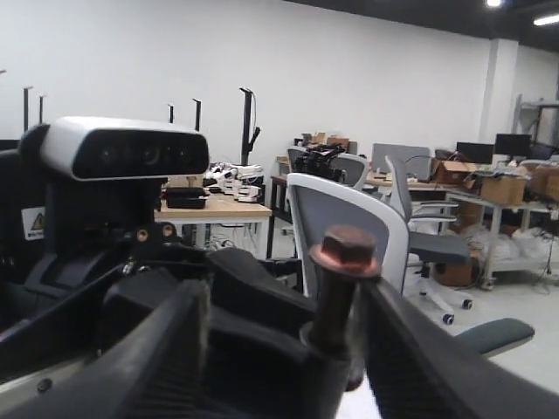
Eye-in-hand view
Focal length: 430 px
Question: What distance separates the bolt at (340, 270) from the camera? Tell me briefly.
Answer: About 0.1 meters from the camera.

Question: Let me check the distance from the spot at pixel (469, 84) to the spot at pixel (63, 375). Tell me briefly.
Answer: 6.8 meters or so.

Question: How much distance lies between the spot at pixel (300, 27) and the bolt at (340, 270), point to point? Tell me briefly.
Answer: Around 5.4 meters, point to point.

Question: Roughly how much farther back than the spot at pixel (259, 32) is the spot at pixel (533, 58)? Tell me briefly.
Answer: It's 1.5 meters farther away.

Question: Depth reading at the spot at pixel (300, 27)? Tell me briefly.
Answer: Close to 5.1 meters.

